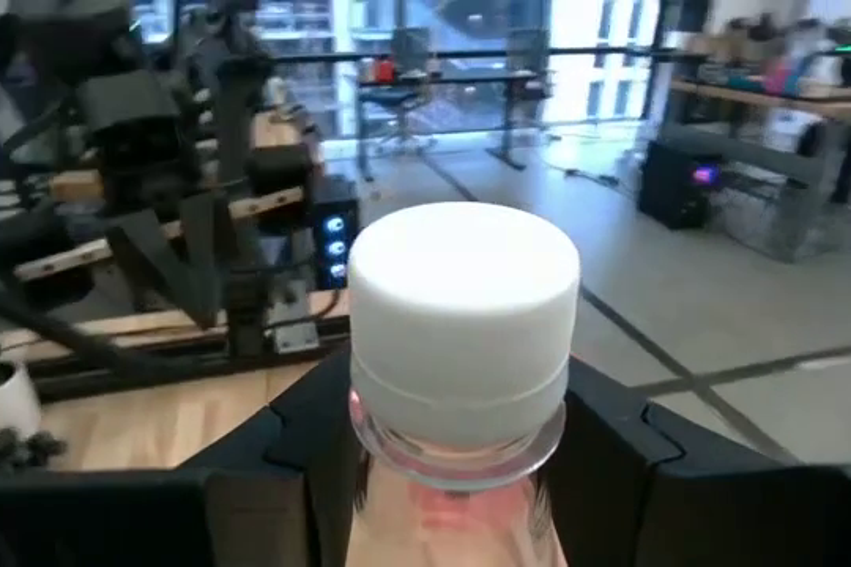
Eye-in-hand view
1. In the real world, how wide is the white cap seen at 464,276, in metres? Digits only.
0.026
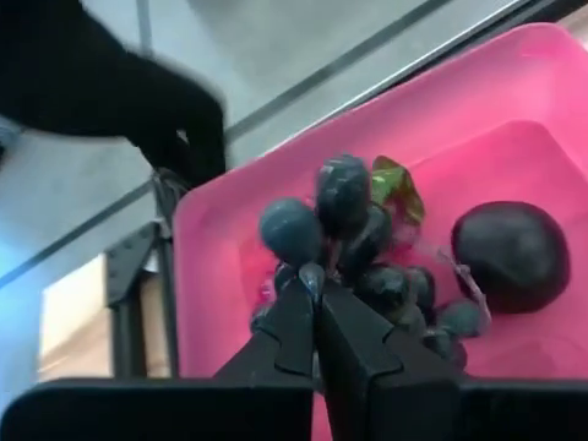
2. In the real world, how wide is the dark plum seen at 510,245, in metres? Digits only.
0.047
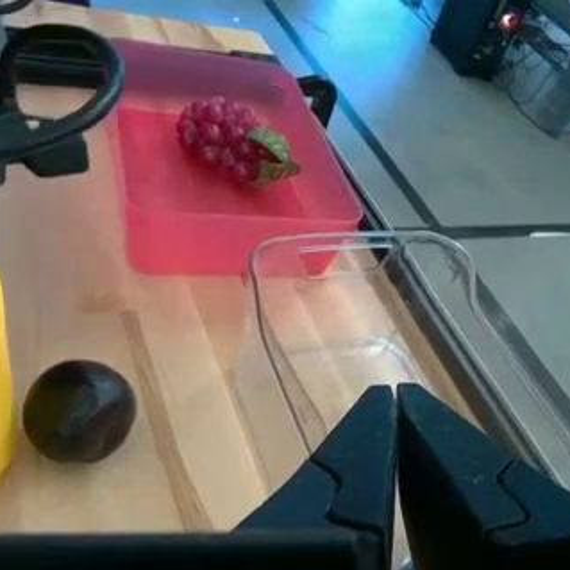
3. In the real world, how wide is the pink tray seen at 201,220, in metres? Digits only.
0.199
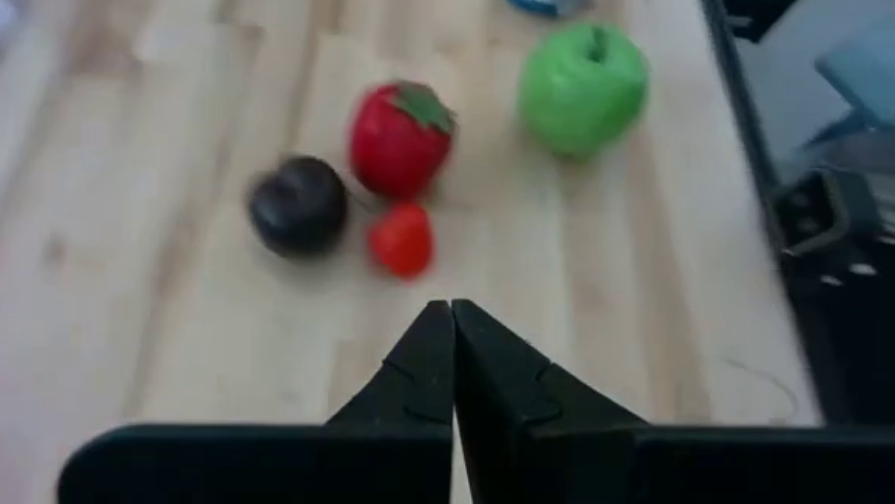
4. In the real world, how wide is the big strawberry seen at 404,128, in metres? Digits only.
0.057
